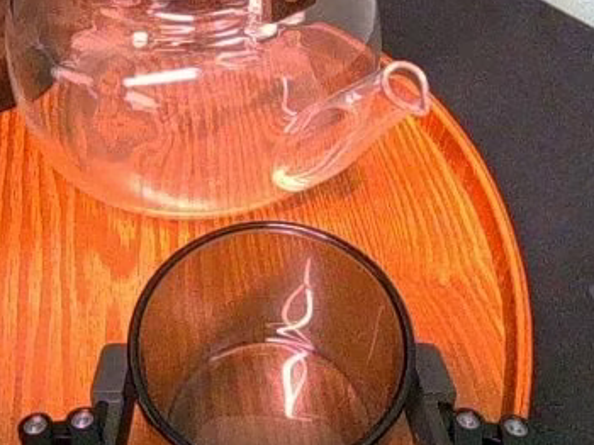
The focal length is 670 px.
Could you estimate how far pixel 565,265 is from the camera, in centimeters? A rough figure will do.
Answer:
25 centimeters.
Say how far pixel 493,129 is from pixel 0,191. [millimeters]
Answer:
208 millimeters.
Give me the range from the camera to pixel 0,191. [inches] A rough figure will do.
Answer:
10 inches.
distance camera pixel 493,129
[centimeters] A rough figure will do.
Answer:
29 centimeters.
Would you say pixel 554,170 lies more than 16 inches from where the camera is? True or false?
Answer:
False.
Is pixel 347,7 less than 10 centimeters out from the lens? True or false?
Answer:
False.
